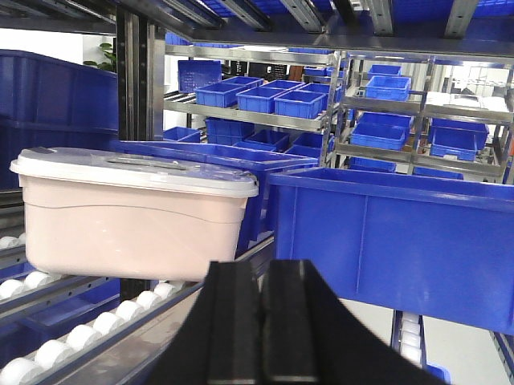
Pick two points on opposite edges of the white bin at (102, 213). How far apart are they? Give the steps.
Physical size ≈ 27.8 cm
Edges: (24, 208), (241, 222)
Apparent size = √((241 − 24)² + (222 − 208)²) = 217 px
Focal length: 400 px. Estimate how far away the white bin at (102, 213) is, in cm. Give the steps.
Depth = focal length × physical size / apparent size = 400 × 27.8 / 217 = 51.2 cm
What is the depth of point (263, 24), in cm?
92.8
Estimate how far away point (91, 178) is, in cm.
48.6
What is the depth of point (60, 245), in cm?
51.4
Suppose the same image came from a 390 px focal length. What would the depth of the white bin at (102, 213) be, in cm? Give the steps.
Depth = focal length × physical size / apparent size = 390 × 27.8 / 217 = 50.0 cm
